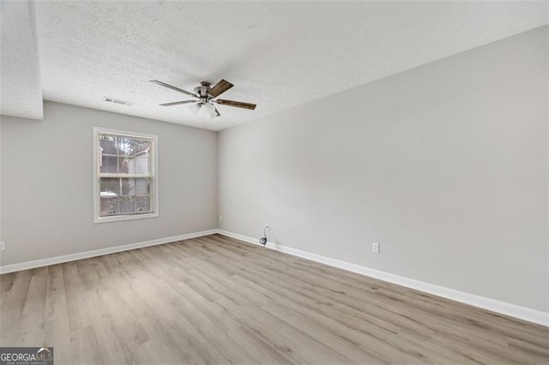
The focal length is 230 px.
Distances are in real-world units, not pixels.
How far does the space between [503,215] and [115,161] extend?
5.89 metres

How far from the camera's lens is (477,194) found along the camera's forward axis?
2400mm

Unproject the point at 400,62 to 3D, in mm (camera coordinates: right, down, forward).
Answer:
(1473, -1402, 2670)

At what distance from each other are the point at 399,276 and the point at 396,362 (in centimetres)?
146

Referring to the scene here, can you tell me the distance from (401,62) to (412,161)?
3.86 feet

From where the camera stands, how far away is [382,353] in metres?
1.75

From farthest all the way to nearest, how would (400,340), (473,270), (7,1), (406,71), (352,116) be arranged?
(352,116) > (406,71) > (473,270) > (400,340) > (7,1)

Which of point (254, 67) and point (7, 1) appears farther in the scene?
point (254, 67)

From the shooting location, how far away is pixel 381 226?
3078mm

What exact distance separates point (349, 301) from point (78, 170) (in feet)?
15.6

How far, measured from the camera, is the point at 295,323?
214 cm

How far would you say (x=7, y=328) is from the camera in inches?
80.2

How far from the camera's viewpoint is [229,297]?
2.62 meters

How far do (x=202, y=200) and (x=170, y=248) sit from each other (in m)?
1.39

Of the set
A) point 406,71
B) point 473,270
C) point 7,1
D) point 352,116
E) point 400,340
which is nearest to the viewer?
point 7,1

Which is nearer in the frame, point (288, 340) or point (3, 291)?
point (288, 340)

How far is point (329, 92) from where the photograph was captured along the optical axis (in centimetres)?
355

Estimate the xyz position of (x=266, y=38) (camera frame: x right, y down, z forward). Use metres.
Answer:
(-0.08, -1.39, 2.20)

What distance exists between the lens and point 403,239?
9.46 ft

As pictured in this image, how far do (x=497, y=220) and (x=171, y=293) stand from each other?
3.63 metres

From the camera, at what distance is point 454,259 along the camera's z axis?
2.53 meters

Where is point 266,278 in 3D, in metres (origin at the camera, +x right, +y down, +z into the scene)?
(-0.11, 1.33, 3.14)
